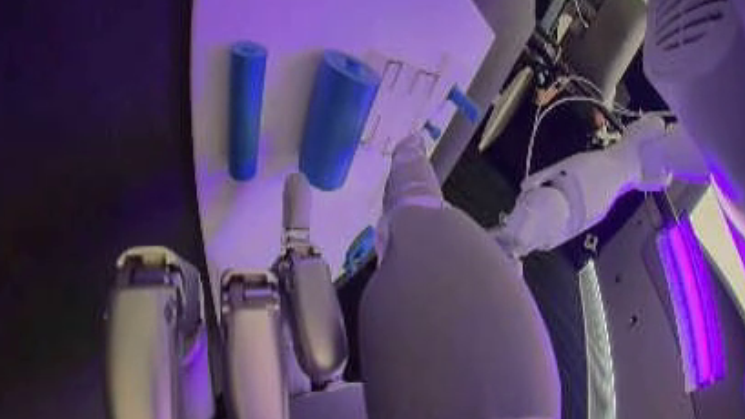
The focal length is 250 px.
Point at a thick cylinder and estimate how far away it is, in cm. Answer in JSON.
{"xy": [337, 119], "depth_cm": 11.6}
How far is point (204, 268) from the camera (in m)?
0.148
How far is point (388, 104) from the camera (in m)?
0.164
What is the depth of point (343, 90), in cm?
10.6
